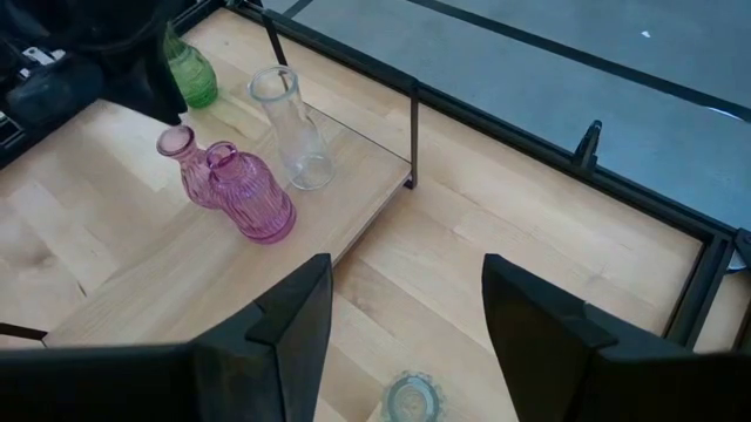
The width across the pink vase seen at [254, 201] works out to 5.7 centimetres.
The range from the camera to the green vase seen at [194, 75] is 55.8 centimetres.
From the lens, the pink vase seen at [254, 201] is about 36.4 centimetres away.
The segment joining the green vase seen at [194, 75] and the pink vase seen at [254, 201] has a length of 31.0 centimetres.
